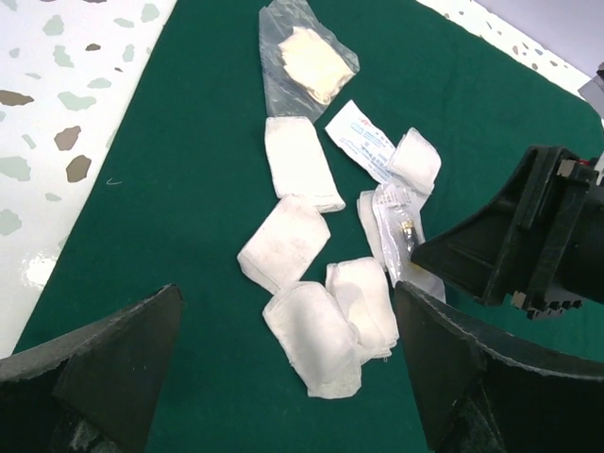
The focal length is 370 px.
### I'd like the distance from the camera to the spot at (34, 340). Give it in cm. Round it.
About 20 centimeters.

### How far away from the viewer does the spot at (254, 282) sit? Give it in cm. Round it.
About 26 centimeters.

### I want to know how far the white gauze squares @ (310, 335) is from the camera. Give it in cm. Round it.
About 24 centimeters.

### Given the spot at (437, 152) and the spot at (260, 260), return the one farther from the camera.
The spot at (437, 152).

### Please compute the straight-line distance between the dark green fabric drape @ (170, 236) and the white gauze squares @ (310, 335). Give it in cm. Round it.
About 11 centimeters.

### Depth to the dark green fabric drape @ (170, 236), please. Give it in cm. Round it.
About 24 centimeters.

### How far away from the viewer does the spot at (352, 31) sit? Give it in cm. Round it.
About 39 centimeters.

